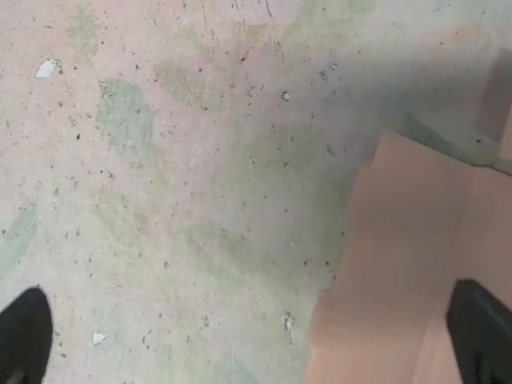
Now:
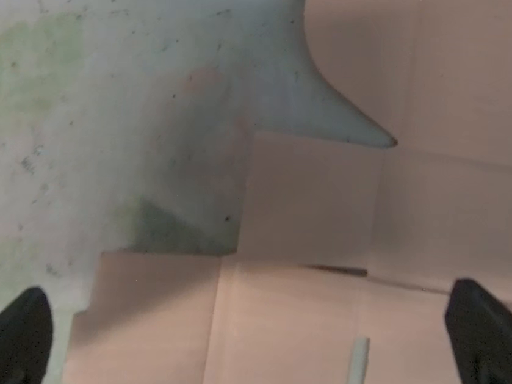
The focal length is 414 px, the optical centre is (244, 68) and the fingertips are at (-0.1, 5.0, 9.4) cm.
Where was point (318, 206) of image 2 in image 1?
out of view
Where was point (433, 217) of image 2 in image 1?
out of view
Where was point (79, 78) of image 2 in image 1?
[369, 23]
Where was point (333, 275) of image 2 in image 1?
out of view
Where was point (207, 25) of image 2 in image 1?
out of view
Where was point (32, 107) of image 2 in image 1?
[333, 37]
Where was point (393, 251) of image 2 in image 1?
out of view
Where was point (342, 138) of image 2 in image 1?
out of view
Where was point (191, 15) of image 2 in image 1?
out of view
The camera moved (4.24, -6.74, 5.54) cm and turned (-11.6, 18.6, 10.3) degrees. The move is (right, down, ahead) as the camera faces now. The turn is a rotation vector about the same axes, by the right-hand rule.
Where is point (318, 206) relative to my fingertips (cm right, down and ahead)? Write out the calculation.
In image 1: out of view, so can't triangulate
Depth by eye ≈ 13.4 cm
Right of the camera ≈ 2.4 cm
Down from the camera ≈ 4.2 cm
From the fingertips = (right, down, depth) - fingertips = (2.4, 4.2, 13.4) - (-0.1, 5.0, 9.4) = (2.5, -0.8, 4.0) cm
Between the fingers? no
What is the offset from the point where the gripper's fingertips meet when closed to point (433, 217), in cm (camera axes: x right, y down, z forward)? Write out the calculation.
In image 1: out of view, so can't triangulate
Depth by eye ≈ 13.4 cm
Right of the camera ≈ 6.1 cm
Down from the camera ≈ 4.5 cm
From the fingertips = (right, down, depth) - fingertips = (6.1, 4.5, 13.4) - (-0.1, 5.0, 9.4) = (6.2, -0.5, 4.0) cm
Between the fingers? no
